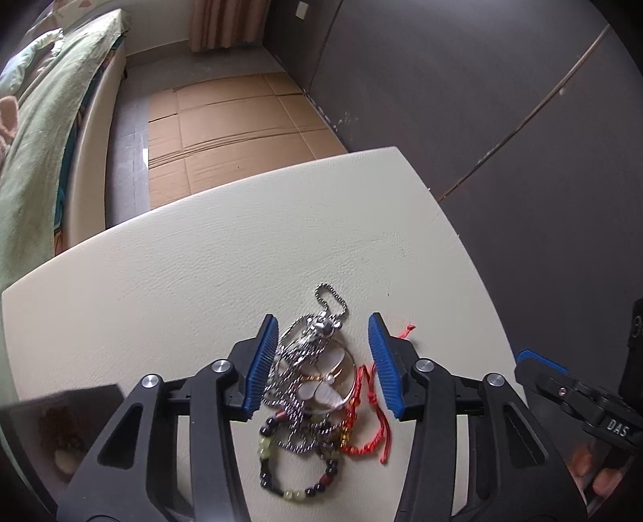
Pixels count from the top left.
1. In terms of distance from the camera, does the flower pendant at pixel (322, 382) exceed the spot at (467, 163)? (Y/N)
N
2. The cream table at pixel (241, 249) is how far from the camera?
159 mm
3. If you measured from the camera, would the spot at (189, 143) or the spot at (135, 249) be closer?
the spot at (135, 249)
